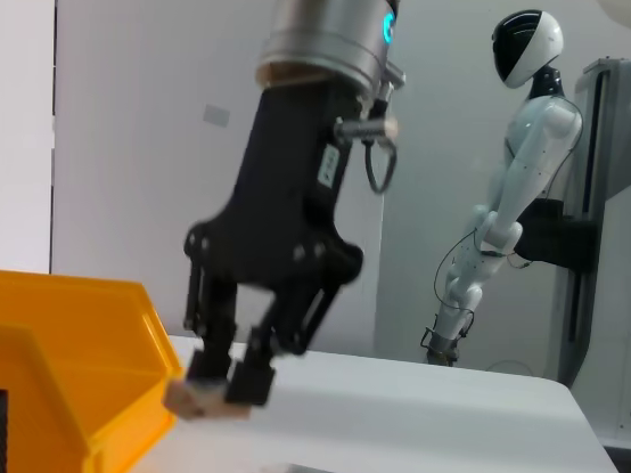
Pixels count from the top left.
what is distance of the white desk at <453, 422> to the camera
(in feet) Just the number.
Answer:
1.9
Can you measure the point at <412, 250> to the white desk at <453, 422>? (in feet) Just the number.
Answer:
5.8
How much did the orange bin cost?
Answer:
Can't tell from the photo.
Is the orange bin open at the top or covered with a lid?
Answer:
The orange bin is open at the top.
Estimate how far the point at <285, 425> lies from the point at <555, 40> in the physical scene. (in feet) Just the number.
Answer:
5.8
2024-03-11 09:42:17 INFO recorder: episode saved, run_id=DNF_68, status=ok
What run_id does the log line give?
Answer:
DNF_68
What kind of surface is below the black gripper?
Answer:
A smooth white tabletop.
